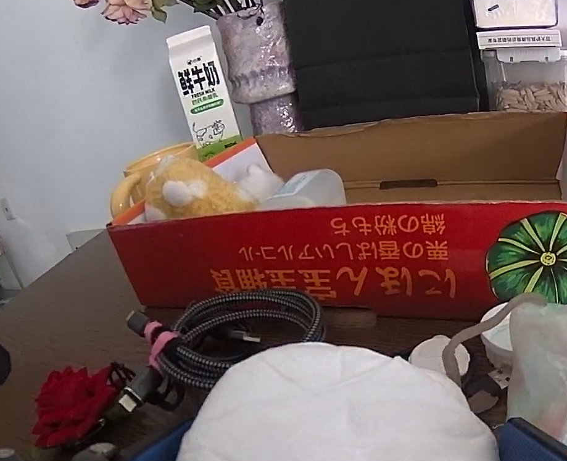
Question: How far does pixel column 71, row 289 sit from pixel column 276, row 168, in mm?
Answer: 257 mm.

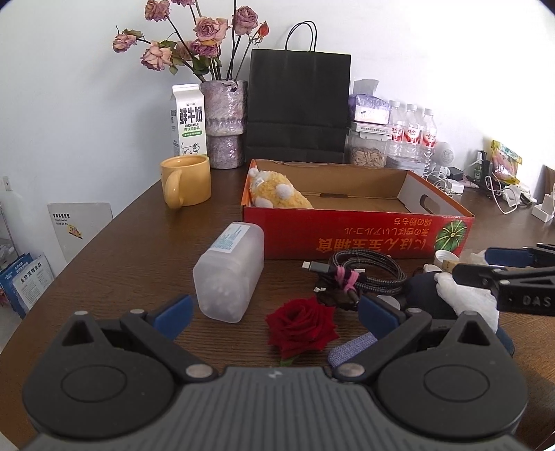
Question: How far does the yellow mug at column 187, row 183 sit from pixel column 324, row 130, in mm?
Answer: 375 mm.

